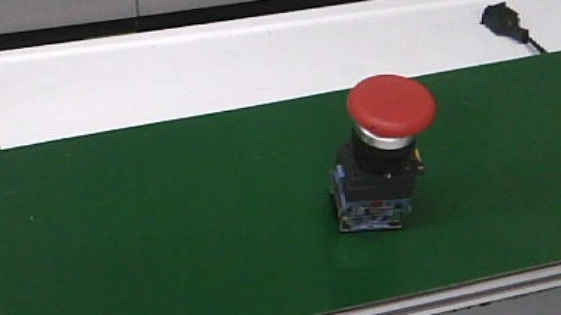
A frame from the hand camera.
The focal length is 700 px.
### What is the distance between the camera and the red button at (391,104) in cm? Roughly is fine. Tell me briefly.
30 centimeters or so.

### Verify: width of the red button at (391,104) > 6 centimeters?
No.

